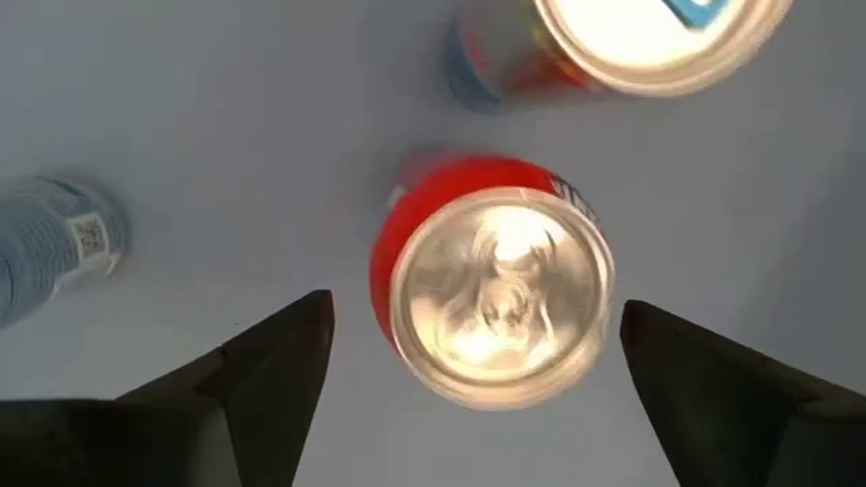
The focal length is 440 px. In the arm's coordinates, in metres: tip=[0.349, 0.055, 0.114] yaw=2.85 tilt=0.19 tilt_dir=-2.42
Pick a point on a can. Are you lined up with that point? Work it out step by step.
Can: pixel (491, 259)
Going straight down, the gripper lands at: (479, 321)
Gap right in the picture ≈ 0.001 m
Gap up in the picture ≈ 0.017 m
Picture right, in the arm's axes = (cos(yaw), sin(yaw)) = (cos(2.85), sin(2.85)) = (-0.958, 0.287)
Picture up, in the arm's axes = (-sin(yaw), cos(yaw)) = (-0.287, -0.958)
Move = gap right × picture right + gap up × picture up = 0.001 × (-0.958, 0.287) + 0.017 × (-0.287, -0.958) = (-0.006, -0.016) m
Target = tip + move = (0.349, 0.055) + (-0.006, -0.016) = (0.343, 0.039) m
Distance to move = √((-0.006)² + (-0.016)²) = 0.017 m
Lined up (within 0.02 m)? 0.017 < 0.02, so yes
